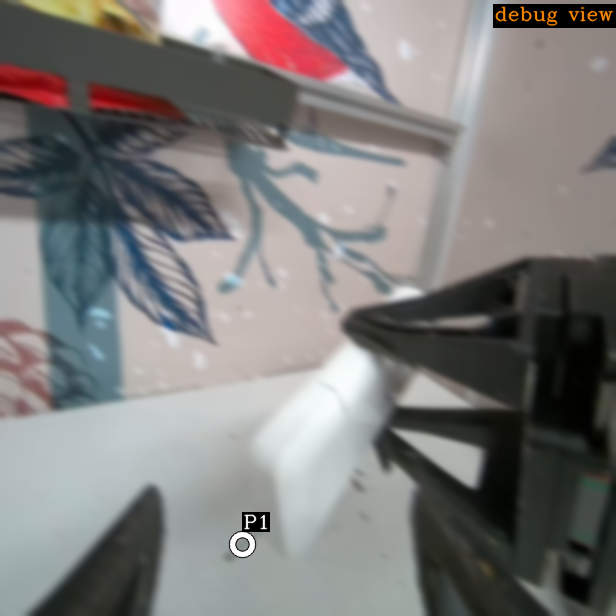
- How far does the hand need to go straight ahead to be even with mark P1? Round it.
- 5 inches.
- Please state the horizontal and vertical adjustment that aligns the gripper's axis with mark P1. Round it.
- 1 inch left, 9 inches down.
